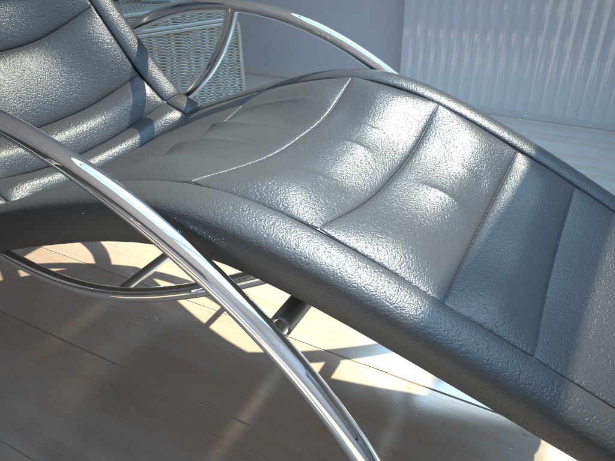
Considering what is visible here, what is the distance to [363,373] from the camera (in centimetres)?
116

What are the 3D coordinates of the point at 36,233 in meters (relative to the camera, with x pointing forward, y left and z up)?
(0.86, 0.44, 0.00)

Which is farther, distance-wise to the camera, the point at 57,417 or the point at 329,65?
the point at 329,65

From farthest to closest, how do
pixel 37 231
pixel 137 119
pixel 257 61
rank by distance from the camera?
pixel 257 61, pixel 137 119, pixel 37 231

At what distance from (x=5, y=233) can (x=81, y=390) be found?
403 mm

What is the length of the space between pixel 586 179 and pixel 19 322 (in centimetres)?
133

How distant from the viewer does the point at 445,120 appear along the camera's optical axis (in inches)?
41.2

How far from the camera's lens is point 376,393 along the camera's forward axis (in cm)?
111

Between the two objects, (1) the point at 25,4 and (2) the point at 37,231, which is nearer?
(2) the point at 37,231

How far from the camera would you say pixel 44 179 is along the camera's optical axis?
1120 millimetres

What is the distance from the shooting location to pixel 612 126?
2.25 metres

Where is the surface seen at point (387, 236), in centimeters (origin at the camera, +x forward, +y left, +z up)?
(72, -11, -1)

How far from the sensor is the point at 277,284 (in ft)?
2.16

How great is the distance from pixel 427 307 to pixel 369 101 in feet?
1.78

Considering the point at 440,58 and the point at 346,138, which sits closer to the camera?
the point at 346,138

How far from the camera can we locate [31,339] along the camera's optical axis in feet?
4.18

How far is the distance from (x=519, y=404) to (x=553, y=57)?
6.67 ft

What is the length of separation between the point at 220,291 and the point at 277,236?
0.31 ft

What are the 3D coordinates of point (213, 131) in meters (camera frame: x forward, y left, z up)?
(1.07, 0.19, 0.20)

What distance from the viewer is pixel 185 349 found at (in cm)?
123

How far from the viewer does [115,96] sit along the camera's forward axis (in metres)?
1.37

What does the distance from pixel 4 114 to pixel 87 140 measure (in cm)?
60

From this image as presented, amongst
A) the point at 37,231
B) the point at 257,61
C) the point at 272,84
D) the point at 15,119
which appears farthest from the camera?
the point at 257,61
